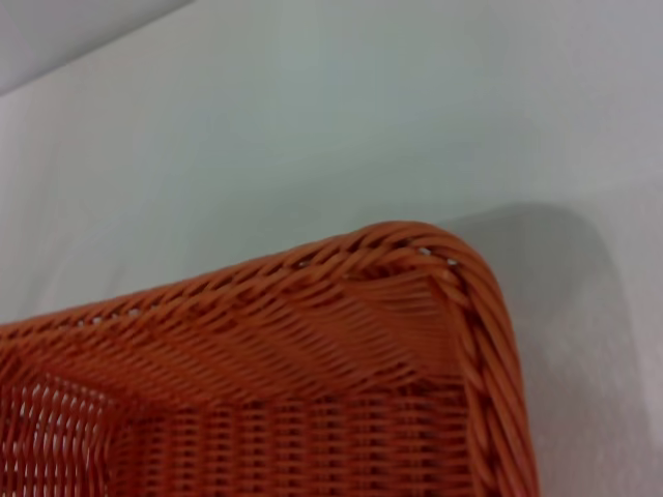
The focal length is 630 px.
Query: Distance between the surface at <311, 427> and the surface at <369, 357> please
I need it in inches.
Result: 1.9 inches
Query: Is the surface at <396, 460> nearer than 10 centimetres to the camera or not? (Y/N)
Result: N
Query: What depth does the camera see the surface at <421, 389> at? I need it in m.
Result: 0.248 metres
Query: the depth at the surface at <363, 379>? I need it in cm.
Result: 25.6 centimetres
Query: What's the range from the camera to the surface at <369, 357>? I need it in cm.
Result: 24.2 centimetres
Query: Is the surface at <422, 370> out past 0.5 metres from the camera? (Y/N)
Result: N
